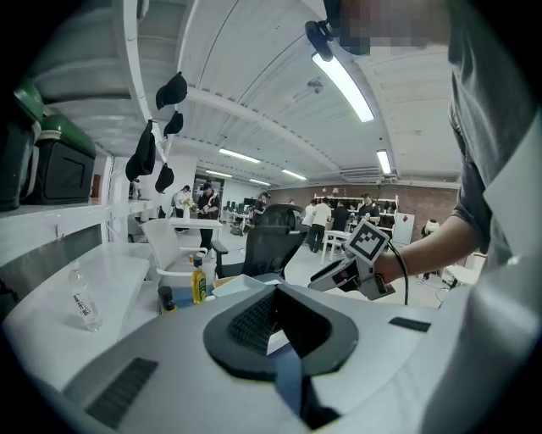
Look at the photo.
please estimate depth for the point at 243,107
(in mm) 1804 mm.
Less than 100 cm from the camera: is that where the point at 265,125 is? nope
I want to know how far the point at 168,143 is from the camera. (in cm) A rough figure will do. Close to 98 cm.
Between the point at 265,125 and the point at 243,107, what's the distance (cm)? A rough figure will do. It's about 52 cm.
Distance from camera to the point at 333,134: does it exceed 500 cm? nope
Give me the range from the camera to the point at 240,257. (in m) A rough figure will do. Depth: 2.57 m.
